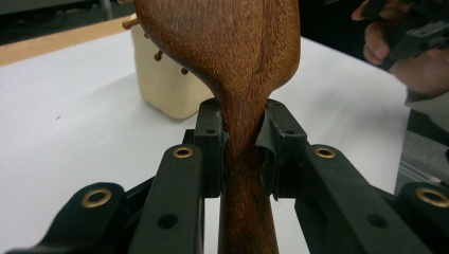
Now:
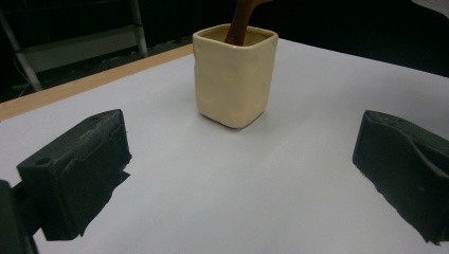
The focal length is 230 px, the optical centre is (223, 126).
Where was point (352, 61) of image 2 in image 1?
[311, 49]
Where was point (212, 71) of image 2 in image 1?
[150, 60]
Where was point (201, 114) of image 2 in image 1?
[145, 102]
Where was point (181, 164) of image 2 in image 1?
[114, 157]
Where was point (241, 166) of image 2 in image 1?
hidden
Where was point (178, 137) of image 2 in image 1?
[116, 125]
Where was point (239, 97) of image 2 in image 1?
[179, 90]
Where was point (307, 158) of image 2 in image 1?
hidden
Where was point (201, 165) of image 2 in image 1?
[135, 159]
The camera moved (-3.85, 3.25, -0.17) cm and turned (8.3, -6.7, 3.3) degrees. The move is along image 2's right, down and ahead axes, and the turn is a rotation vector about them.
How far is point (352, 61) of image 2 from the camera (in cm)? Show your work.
Match in image 1: (311, 49)
Lens distortion: small
Corrected for the turn = (311, 49) rotated by (-8.3, 6.7, -3.3) degrees = (335, 76)
Shift in x = 335 − 352 = -17 px
Pixels from centre = 335 − 223 = 112 px
Depth = (focal length × move right − pixels from centre × move ahead) / shift = (230 × (-3.85) − 112 × (-0.17)) / (-17) = (-885.5 − (-19.04)) / (-17) = -866.46 / (-17) = 51.0 cm
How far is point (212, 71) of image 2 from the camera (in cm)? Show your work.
Match in image 1: (150, 60)
Lens distortion: small
Corrected for the turn = (150, 60) rotated by (-8.3, 6.7, -3.3) degrees = (178, 100)
Shift in x = 178 − 212 = -34 px
Pixels from centre = 178 − 223 = -45 px
Depth = (focal length × move right − pixels from centre × move ahead) / shift = (230 × (-3.85) − (-45) × (-0.17)) / (-34) = (-885.5 − 7.65) / (-34) = -893.15 / (-34) = 26.3 cm
